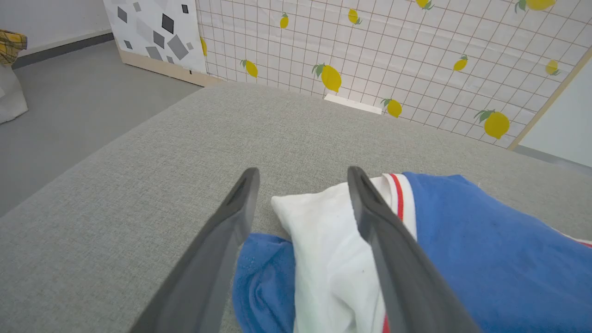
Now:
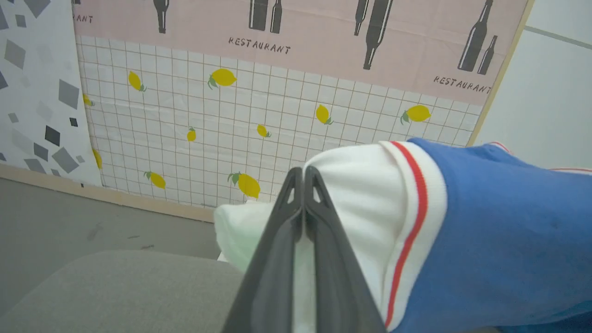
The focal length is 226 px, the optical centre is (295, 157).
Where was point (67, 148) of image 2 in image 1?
[179, 35]
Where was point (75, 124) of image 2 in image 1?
[186, 10]
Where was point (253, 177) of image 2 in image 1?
[336, 70]
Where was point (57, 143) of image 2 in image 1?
[171, 31]
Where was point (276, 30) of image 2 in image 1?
out of view
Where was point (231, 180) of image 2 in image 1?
[315, 72]
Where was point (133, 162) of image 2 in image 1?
[232, 50]
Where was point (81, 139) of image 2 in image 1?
[190, 26]
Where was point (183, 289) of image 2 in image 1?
[300, 100]
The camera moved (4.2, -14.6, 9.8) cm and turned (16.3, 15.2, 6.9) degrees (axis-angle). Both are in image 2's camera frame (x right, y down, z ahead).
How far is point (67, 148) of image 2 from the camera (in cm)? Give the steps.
Match in image 1: (179, 35)
Lens distortion: too large to triangulate
Depth by eye ≈ 78.2 cm
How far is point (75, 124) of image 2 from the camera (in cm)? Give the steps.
Match in image 1: (186, 10)
Lens distortion: too large to triangulate
Depth by eye ≈ 74.2 cm
